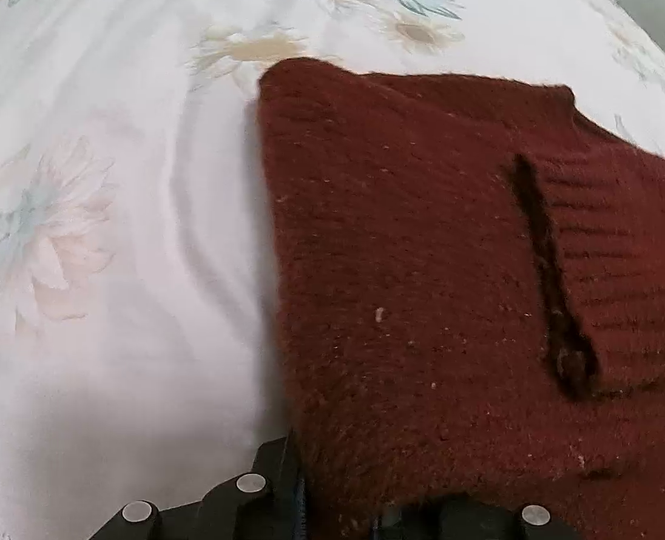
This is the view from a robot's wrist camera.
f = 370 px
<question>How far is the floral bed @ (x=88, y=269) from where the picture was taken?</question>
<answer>That's 11.7 cm.</answer>
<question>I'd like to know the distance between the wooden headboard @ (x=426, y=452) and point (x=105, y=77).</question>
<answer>No wooden headboard in view, so I can't say.</answer>
